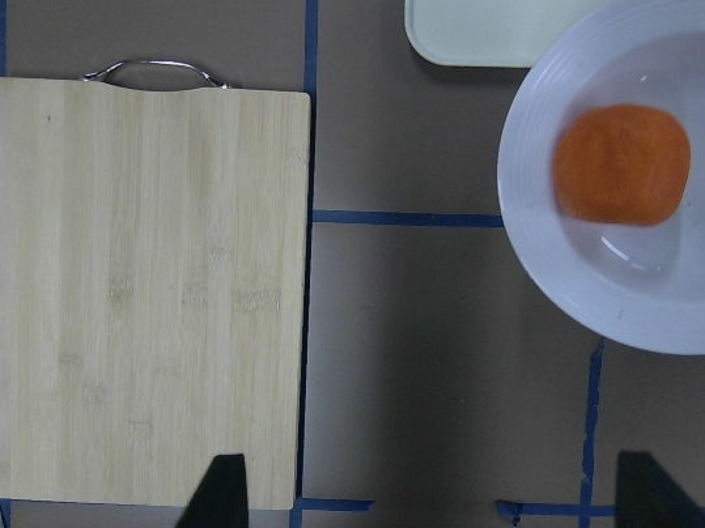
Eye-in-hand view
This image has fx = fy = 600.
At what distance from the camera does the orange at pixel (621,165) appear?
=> 40.8 cm.
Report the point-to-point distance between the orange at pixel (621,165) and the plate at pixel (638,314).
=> 11.1 cm.
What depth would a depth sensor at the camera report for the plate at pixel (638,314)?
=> 43.5 cm.
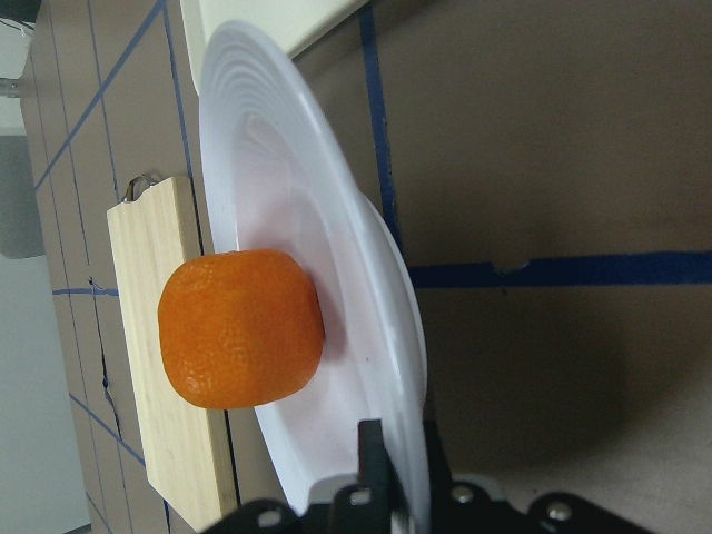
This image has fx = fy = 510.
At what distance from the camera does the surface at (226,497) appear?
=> 43.5 cm.
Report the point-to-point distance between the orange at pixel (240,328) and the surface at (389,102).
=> 11.6 cm.
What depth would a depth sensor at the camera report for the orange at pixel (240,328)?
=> 18.6 cm.
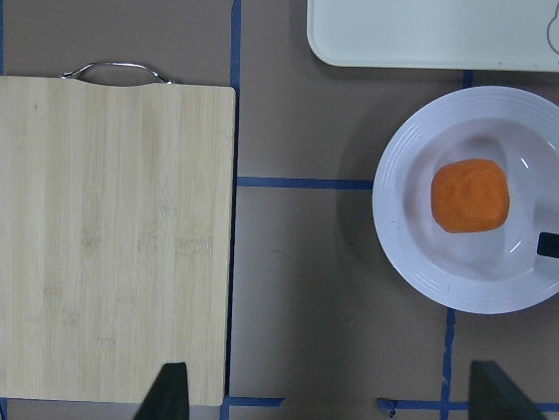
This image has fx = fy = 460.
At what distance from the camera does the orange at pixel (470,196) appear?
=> 43.6 cm.
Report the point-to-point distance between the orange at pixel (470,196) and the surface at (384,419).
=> 26.1 cm.
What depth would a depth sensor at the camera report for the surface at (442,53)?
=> 46.8 cm.
